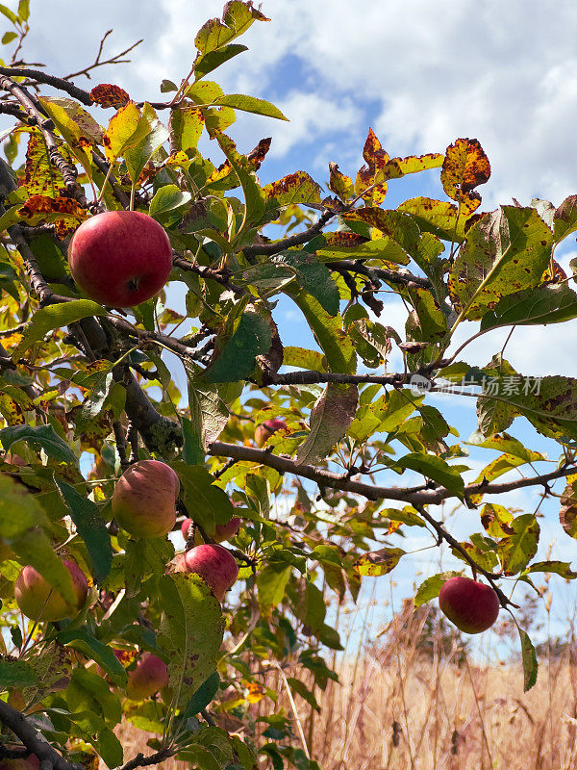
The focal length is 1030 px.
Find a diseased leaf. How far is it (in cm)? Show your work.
Pixel: (499, 260)
Edges: (456, 308), (539, 216)
Size in pixels = sqrt((539 - 456)**2 + (308 - 216)**2) = 124 px
Real size ~ 8.8 cm
Distance from the camera = focal length * real size / size in pixels = 1030 * 8.8 / 124 = 73.1 cm
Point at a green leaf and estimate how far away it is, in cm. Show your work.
Pixel: (188, 632)
Edges: (188, 573), (188, 700)
Size in pixels = 700 - 573 = 127 px
Real size ~ 9.2 cm
Distance from the camera = focal length * real size / size in pixels = 1030 * 9.2 / 127 = 74.6 cm
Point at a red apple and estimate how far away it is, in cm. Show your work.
Pixel: (120, 258)
Edges: (68, 257), (171, 258)
Size in pixels = sqrt((171 - 68)**2 + (258 - 257)**2) = 103 px
Real size ~ 6.8 cm
Distance from the camera = focal length * real size / size in pixels = 1030 * 6.8 / 103 = 68.0 cm
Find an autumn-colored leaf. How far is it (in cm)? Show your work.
Pixel: (464, 173)
Edges: (464, 214), (466, 139)
Size in pixels = sqrt((466 - 464)**2 + (214 - 139)**2) = 75 px
Real size ~ 5.6 cm
Distance from the camera = focal length * real size / size in pixels = 1030 * 5.6 / 75 = 76.9 cm
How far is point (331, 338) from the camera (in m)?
0.76
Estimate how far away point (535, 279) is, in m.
0.73
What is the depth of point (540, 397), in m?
0.77
